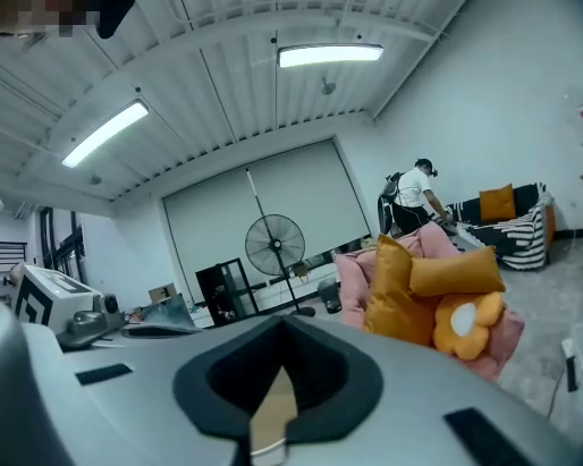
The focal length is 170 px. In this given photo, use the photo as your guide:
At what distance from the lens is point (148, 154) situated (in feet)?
6.156

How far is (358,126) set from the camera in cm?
287.2

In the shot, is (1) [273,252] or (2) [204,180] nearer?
(1) [273,252]

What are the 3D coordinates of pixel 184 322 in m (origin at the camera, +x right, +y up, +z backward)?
(-1.659, -1.417, -2.216)

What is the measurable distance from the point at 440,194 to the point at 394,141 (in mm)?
1311

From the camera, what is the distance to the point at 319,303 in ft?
7.896

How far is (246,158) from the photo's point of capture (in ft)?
8.846

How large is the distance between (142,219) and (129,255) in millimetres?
732

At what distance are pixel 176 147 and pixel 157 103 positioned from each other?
0.898 m

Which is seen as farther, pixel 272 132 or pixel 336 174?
pixel 336 174

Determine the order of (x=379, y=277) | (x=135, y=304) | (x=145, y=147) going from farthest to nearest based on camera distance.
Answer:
1. (x=135, y=304)
2. (x=145, y=147)
3. (x=379, y=277)

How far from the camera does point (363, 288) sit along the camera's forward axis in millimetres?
840

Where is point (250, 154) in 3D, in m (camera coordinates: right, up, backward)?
(-0.687, 1.316, -2.656)

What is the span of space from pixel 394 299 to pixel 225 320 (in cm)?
226.7

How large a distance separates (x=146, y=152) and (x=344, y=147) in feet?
10.495

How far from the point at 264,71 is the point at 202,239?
264.0 centimetres

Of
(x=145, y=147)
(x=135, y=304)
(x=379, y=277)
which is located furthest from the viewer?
(x=135, y=304)

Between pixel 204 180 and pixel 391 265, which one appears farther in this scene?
pixel 204 180

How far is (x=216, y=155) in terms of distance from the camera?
101.81 inches

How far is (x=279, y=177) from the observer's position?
2928 mm

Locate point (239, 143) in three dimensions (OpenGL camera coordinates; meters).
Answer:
(-0.871, 1.533, -2.629)

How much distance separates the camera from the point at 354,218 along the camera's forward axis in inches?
118.87

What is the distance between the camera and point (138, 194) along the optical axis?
2415mm
